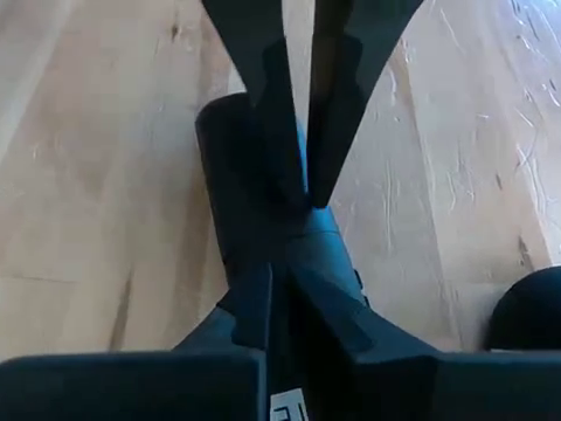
I want to know how far the spot at pixel column 205, row 110 is from the camera.
It's about 14.4 cm away.

I want to know how far the spot at pixel column 194, row 54 is from the camera.
It's about 18.2 cm away.

I want to know how far the spot at pixel column 409, row 240 is from the camera.
It's about 14.7 cm away.

I want to know how far the spot at pixel column 189, row 328 is from the camera.
It's about 12.3 cm away.

I want to know how far the spot at pixel column 300, row 117 is from the camera.
It's about 17.3 cm away.

I want to know how far the spot at pixel column 340, row 36 is from the camera.
It's about 9.1 cm away.

How far does the spot at pixel column 445, row 237 lie from the point of view of this shot?
The camera is 15.0 cm from the spot at pixel column 445, row 237.

Estimate the real-world distance between the spot at pixel column 300, row 117 and the spot at pixel column 445, row 237.
My estimate is 7.8 cm.

